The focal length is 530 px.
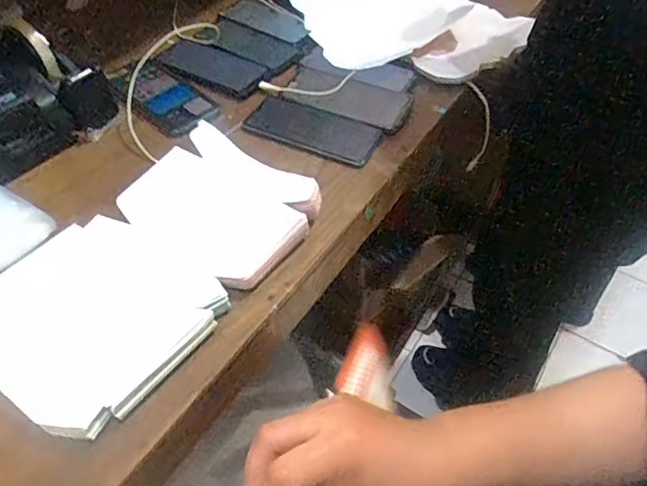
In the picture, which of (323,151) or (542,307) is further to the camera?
(542,307)

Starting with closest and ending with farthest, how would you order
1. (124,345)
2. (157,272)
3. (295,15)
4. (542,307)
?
(124,345) < (157,272) < (295,15) < (542,307)

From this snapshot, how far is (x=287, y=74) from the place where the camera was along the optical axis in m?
0.753

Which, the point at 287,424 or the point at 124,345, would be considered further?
the point at 124,345

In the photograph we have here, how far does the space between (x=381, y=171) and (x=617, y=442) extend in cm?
37.2

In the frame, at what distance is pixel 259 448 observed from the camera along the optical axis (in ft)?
0.972

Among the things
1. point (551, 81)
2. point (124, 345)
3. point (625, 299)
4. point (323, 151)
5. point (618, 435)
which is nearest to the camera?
point (618, 435)

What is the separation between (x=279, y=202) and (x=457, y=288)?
1.960ft

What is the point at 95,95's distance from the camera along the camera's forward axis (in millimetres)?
658

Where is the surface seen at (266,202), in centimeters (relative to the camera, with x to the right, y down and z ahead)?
(-5.9, -4.1, 54.6)

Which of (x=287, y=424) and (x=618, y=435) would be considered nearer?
(x=287, y=424)

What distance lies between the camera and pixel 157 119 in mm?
651

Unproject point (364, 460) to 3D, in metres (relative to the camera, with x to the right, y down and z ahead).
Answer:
(0.022, 0.119, 0.291)

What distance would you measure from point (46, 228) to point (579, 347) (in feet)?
4.157

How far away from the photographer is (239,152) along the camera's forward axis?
57.9 centimetres

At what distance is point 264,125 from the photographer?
2.185 feet

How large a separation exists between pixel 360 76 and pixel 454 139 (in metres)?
0.158

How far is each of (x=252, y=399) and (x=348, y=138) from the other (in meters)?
0.443

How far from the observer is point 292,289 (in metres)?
0.512

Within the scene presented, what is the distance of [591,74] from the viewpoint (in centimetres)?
60.0

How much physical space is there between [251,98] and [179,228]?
235 mm

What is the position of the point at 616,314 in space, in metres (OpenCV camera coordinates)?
(0.816, 0.198, 1.485)

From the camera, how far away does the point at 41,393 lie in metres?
0.412
